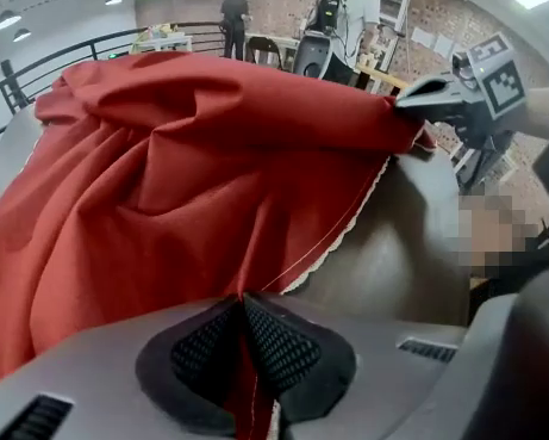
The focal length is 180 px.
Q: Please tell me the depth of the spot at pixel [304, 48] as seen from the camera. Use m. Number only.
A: 1.11
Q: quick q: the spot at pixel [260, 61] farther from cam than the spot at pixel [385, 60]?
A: yes
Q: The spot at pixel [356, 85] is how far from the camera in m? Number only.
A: 1.39
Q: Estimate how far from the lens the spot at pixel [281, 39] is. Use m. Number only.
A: 2.22
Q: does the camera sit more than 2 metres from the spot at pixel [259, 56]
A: yes
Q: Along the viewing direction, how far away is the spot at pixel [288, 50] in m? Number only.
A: 2.41
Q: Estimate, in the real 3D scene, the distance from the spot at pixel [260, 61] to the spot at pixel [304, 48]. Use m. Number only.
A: 2.20
